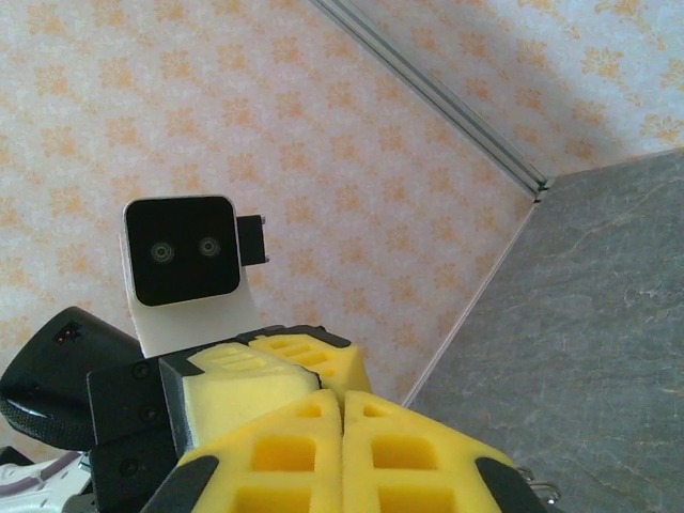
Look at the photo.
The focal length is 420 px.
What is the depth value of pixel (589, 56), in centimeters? In this image, the depth of pixel (589, 56) is roughly 52.8 cm.
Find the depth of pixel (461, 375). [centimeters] Seen from the camera, pixel (461, 375) lies at a depth of 64.2 cm.
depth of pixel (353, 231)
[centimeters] The distance between the lens and pixel (353, 231) is 77.6 cm.
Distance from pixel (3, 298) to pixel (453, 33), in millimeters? The actual distance between pixel (453, 33) and pixel (3, 298) is close to 820 mm.
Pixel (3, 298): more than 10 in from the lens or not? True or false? True.
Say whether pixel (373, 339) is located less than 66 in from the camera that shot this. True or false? True.
